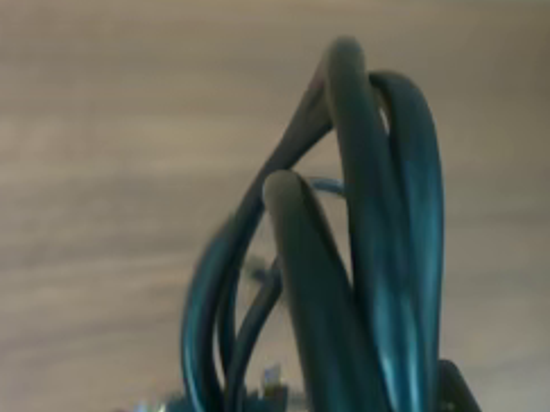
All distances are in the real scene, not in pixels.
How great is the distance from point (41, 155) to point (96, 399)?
5.58 inches

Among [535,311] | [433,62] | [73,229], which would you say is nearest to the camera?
[73,229]

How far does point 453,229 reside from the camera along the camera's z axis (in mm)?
480

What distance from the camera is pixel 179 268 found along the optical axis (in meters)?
0.416

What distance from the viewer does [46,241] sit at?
40.6cm

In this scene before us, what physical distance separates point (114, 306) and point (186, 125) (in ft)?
0.418

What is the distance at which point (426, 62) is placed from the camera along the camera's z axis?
56.9 cm

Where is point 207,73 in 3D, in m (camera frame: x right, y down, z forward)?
(-0.043, -0.089, 0.499)

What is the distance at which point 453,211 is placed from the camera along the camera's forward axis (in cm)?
48.9

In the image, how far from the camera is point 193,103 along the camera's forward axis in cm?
48.2

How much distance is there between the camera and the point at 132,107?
1.532 feet

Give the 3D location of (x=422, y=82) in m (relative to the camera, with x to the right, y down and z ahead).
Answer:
(0.114, -0.095, 0.553)

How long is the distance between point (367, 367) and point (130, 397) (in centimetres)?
32.1

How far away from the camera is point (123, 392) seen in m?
0.373

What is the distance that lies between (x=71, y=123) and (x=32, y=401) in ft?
0.529

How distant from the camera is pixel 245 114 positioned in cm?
48.8

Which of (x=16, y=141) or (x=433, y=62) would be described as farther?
(x=433, y=62)

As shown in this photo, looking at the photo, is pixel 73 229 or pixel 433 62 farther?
pixel 433 62

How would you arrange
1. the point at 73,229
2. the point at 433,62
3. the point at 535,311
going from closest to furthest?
the point at 73,229 < the point at 535,311 < the point at 433,62

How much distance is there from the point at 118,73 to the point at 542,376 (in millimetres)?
322

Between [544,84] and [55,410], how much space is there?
17.44 inches

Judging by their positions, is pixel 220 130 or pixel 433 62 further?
pixel 433 62

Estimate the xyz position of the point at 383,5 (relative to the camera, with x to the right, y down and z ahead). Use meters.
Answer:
(0.090, -0.166, 0.591)
